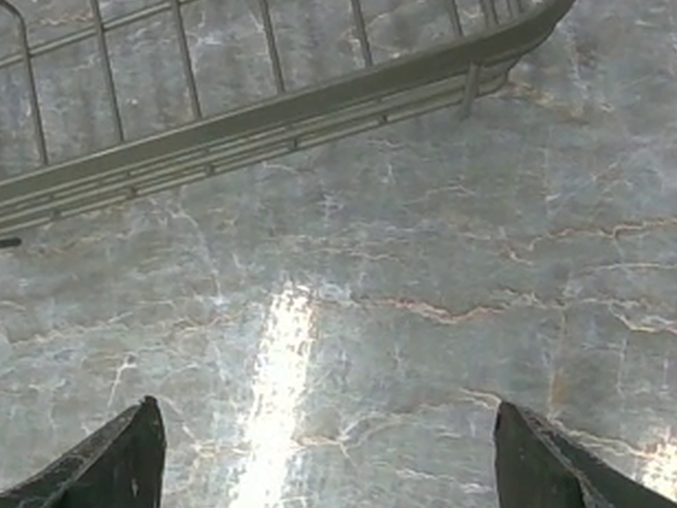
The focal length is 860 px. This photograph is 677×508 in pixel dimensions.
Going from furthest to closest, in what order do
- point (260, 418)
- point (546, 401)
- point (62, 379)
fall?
point (62, 379)
point (260, 418)
point (546, 401)

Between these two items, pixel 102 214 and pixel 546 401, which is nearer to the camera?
pixel 546 401

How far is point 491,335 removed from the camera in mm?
280

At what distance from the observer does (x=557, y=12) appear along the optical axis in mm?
178

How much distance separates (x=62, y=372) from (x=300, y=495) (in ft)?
0.333

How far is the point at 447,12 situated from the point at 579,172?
72 mm

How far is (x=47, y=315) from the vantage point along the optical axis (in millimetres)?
323

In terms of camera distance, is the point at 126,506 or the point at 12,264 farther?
the point at 12,264

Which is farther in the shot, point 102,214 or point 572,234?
point 102,214

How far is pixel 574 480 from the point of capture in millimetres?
104

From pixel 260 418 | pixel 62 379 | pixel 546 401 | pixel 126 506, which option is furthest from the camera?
pixel 62 379

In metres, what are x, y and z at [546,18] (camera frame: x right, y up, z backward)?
(0.042, 0.048, -0.178)

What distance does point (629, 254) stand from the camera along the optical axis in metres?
0.273

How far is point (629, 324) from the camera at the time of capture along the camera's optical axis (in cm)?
27.0

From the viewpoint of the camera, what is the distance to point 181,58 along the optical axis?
32.2 centimetres

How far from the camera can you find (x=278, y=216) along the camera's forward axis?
30.4cm

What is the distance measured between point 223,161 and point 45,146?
0.080 meters

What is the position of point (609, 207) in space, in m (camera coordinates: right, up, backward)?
(0.087, 0.015, -0.276)

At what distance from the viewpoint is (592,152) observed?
0.919ft

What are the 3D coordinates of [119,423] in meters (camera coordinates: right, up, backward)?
(-0.034, -0.026, -0.131)

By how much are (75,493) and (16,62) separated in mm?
254

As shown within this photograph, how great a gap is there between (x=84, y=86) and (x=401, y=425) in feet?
0.573

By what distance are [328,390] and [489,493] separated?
6.3 cm
